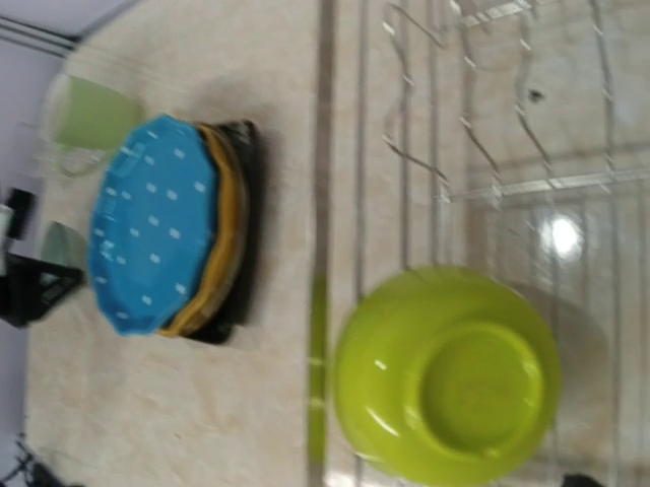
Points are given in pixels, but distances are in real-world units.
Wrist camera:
direct distance the point at 424,254–the point at 158,202: 9.8in
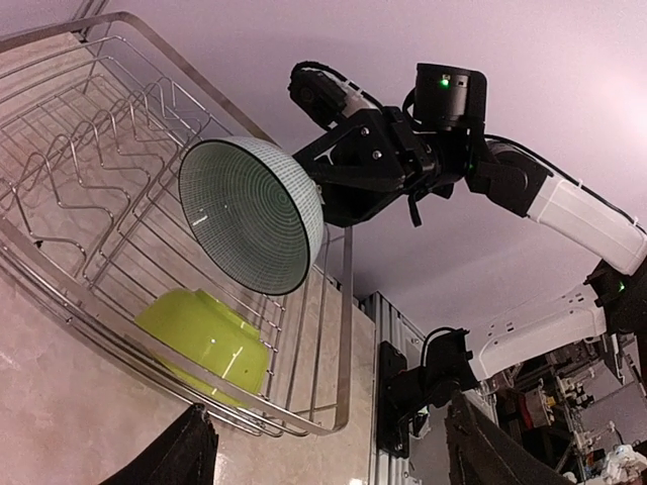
direct distance the point at 598,150–the point at 185,462: 26.0in
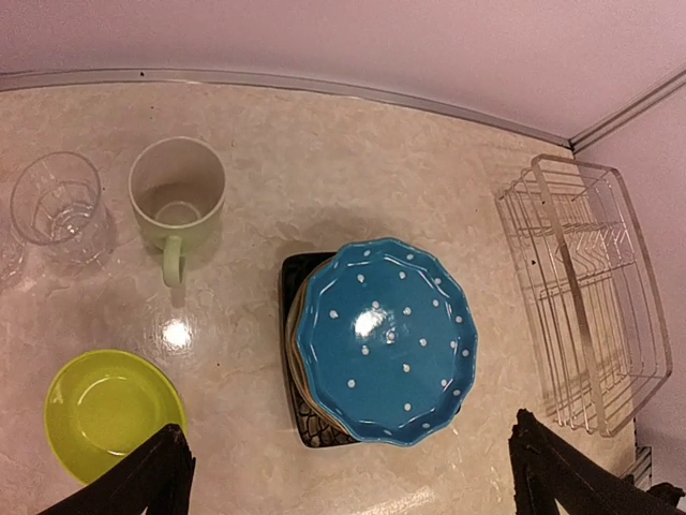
direct distance the point at 322,323–the point at 613,220: 26.3in
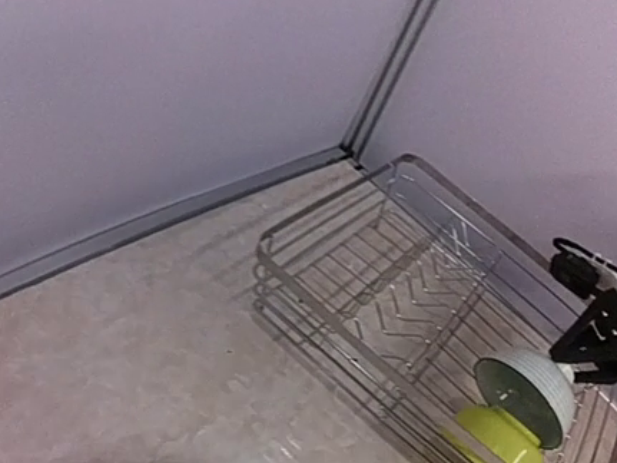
direct distance the point at 355,324–the point at 288,20: 13.8in
